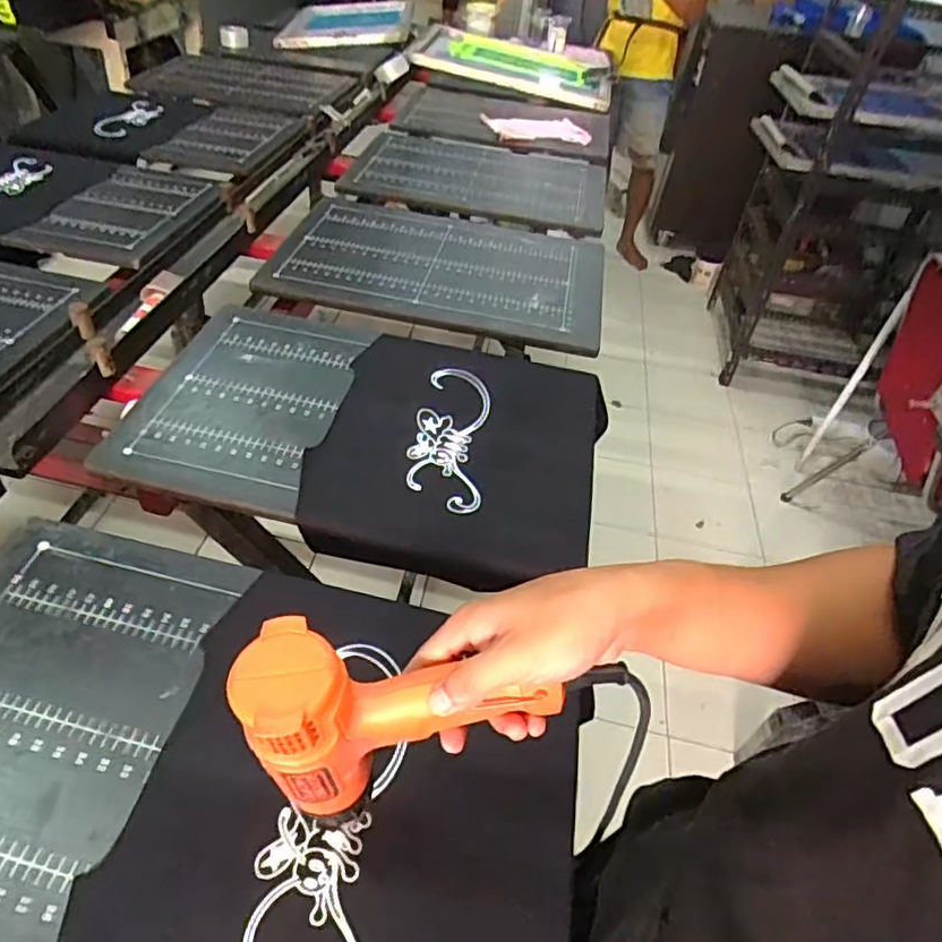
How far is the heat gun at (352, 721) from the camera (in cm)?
41.1
